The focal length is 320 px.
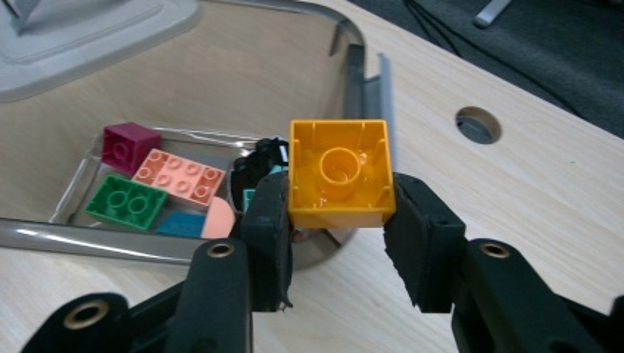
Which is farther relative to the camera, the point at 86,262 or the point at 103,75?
the point at 103,75

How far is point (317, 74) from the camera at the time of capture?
0.738 ft

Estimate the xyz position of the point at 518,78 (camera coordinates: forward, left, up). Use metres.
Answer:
(1.334, -0.872, 0.411)

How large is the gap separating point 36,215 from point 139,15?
24.2 cm

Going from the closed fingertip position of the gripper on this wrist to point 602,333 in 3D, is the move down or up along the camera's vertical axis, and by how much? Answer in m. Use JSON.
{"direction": "down", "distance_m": 0.023}

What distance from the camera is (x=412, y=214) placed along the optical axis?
3.13 inches

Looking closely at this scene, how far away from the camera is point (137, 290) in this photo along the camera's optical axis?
0.756 feet

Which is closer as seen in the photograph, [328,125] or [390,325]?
[328,125]

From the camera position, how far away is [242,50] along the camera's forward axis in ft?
1.17

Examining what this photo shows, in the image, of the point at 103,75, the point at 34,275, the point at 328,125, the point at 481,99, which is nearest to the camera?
the point at 328,125

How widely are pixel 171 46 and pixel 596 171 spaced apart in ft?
1.52

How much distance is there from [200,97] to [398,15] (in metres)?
1.43

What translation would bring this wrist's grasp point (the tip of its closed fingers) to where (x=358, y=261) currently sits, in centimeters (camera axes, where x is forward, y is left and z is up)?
(14.2, -2.8, -6.1)

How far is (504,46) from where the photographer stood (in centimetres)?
143.1

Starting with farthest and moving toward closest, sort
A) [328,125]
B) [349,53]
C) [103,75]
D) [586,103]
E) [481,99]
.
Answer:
[586,103] > [481,99] > [103,75] > [349,53] > [328,125]

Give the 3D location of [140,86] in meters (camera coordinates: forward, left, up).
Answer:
(0.322, 0.173, 0.091)

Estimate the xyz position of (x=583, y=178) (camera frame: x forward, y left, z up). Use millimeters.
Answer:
(311, -267, -2)

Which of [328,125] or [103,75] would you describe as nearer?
[328,125]

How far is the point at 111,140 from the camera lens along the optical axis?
0.26 metres

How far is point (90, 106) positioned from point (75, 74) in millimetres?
45

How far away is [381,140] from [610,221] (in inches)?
12.48

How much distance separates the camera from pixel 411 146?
31.3 cm

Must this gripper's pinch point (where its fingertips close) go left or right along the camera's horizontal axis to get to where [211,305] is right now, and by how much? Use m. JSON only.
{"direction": "left", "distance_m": 0.026}

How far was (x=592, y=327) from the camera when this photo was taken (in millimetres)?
61

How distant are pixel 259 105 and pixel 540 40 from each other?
1.70 m

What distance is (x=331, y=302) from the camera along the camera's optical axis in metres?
0.24

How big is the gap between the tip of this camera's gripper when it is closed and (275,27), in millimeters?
145
